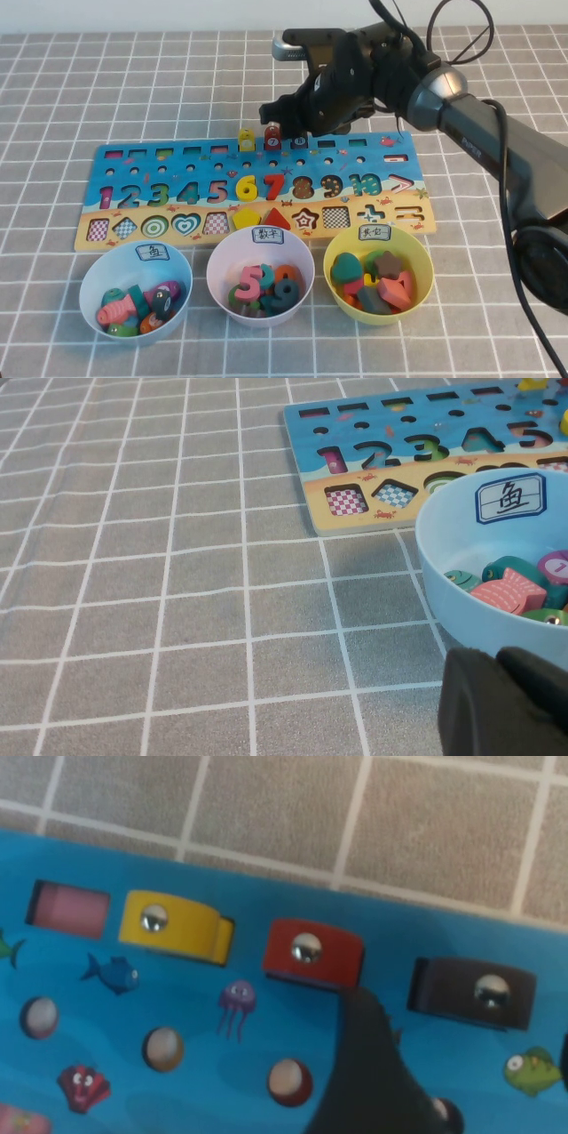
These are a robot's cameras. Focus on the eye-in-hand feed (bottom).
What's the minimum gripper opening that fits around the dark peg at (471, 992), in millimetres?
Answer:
14 millimetres
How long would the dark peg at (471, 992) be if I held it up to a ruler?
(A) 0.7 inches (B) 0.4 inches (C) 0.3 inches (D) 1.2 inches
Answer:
D
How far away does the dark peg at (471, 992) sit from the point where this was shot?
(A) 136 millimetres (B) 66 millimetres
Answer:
A
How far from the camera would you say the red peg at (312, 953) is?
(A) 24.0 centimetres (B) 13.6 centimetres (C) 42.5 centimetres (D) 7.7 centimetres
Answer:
B
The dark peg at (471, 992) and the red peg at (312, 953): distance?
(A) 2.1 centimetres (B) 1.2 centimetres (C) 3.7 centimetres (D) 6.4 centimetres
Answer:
C
